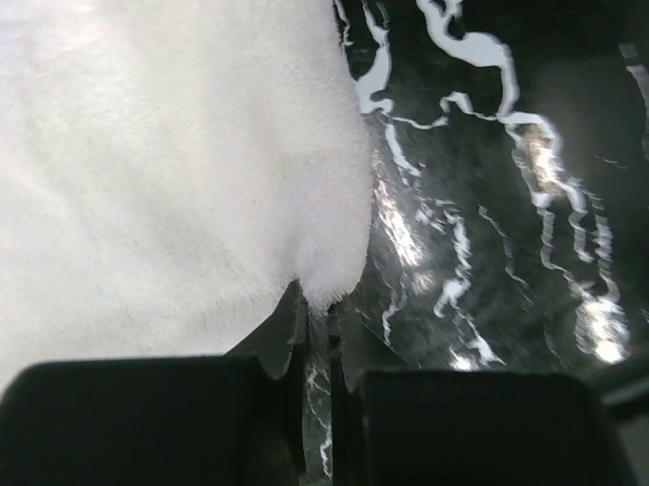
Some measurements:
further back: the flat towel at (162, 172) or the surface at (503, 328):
the surface at (503, 328)
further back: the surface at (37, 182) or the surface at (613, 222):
the surface at (613, 222)
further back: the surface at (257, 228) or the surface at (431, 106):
the surface at (431, 106)
